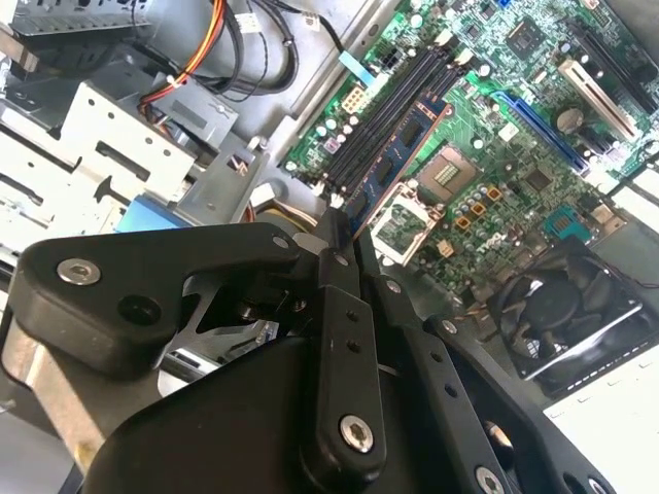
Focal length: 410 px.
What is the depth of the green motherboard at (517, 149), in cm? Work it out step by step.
True size ≈ 25.2 cm
Edges: (375, 42), (620, 226)
Apparent size = √((620 − 375)² + (226 − 42)²) = 306 px
Depth = focal length × true size ÷ apparent size = 410 × 25.2 ÷ 306 = 33.8 cm
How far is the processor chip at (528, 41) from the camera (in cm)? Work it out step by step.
True size ≈ 2.4 cm
Edges: (514, 27), (537, 50)
Apparent size = √((537 − 514)² + (50 − 27)²) = 33 px
Depth = focal length × true size ÷ apparent size = 410 × 2.4 ÷ 33 = 29.8 cm
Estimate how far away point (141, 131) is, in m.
0.200
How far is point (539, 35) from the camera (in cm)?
29.7
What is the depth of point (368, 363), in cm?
7.8
